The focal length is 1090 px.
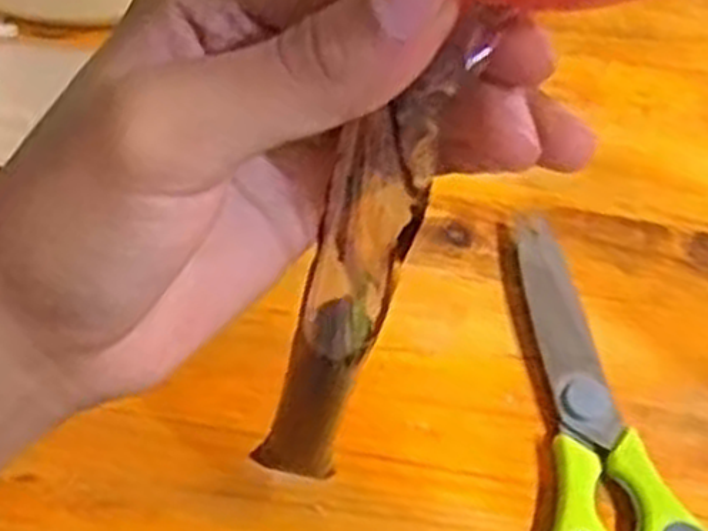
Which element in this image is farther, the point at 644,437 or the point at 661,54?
the point at 661,54

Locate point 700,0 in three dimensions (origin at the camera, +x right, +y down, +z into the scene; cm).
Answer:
(15.7, -12.0, 53.2)

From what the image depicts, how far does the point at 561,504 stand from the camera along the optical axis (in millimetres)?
395

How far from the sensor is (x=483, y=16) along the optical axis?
19.8 cm

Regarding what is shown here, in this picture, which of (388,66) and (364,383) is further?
(364,383)

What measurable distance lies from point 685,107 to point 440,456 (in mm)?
201

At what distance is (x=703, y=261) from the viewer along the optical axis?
1.528 feet

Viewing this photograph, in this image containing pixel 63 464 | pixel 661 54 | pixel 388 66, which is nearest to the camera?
pixel 388 66

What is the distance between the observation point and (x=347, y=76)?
0.646 ft

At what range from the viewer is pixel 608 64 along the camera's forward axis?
0.503m

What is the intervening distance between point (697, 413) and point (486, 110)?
25.6 cm

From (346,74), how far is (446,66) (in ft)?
0.064

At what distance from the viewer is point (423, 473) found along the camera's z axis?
1.314 ft

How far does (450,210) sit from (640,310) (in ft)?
0.280

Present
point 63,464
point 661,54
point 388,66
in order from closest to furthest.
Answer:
point 388,66 < point 63,464 < point 661,54

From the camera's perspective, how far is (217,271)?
249 millimetres

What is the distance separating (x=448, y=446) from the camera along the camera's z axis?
0.408 metres

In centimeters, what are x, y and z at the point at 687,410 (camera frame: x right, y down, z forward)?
(12.6, 5.6, 42.7)

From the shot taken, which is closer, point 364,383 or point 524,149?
point 524,149

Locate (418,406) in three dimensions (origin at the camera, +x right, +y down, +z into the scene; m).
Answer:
(0.024, 0.053, 0.413)

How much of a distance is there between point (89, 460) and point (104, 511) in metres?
0.020

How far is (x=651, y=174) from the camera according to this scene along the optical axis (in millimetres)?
482
